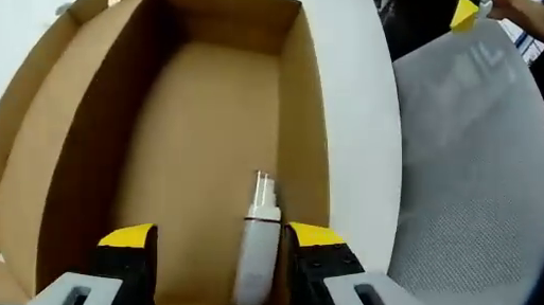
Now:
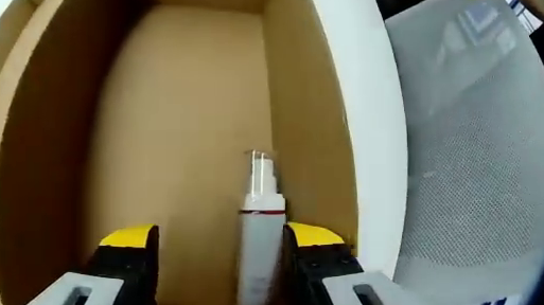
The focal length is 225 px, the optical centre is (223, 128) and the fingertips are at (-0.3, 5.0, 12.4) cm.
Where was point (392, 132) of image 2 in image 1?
[388, 166]
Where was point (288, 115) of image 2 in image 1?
[290, 145]
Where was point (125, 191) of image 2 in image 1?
[151, 197]
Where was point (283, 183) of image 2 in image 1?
[282, 200]
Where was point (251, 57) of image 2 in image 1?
[266, 94]
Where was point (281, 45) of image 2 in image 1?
[291, 86]
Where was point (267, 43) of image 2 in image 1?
[280, 83]
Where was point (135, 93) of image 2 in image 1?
[167, 117]
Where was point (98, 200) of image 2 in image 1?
[126, 202]
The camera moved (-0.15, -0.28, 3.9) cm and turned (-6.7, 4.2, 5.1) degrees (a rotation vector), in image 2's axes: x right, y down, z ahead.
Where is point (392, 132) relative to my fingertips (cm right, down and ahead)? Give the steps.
In image 1: (388, 166)
Lens distortion: large, but it has little effect on this depth
Corrected for the turn = (388, 166) rotated by (6.7, -4.2, -5.1) degrees = (364, 125)
Shift in x = 364 − 392 = -28 px
Pixels from centre = 364 − 223 = 141 px
Depth = (focal length × move right − pixels from centre × move ahead) ÷ shift = (225 × (-0.15) − 141 × 3.9) ÷ (-28) = (-33.75 − 549.9) ÷ (-28) = -583.65 ÷ (-28) = 20.8 cm
Right of the camera ≈ 19.8 cm
Down from the camera ≈ 0.5 cm
From the fingertips = (right, down, depth) − fingertips = (19.8, 0.5, 20.8) − (-0.3, 5.0, 12.4) = (20.1, -4.5, 8.4) cm
If I closed now, would that point be between the fingertips? no
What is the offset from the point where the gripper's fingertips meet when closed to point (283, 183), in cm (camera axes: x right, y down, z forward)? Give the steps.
In image 1: (282, 200)
Lens distortion: too large to triangulate
Estimated depth ≈ 15.3 cm
Right of the camera ≈ 4.3 cm
Down from the camera ≈ 3.9 cm
From the fingertips = (right, down, depth) − fingertips = (4.3, 3.9, 15.3) − (-0.3, 5.0, 12.4) = (4.6, -1.1, 2.9) cm
If I closed now, would that point be between the fingertips? no
